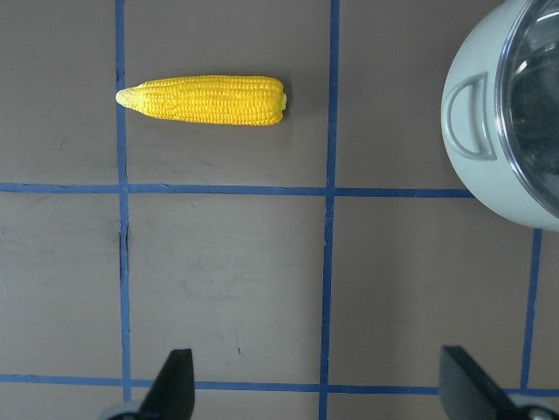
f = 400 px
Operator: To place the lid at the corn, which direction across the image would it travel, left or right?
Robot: Left.
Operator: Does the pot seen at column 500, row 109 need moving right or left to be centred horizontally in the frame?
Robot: Left.
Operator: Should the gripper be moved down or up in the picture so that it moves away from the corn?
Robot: Down.
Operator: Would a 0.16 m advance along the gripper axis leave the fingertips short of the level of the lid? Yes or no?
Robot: Yes.
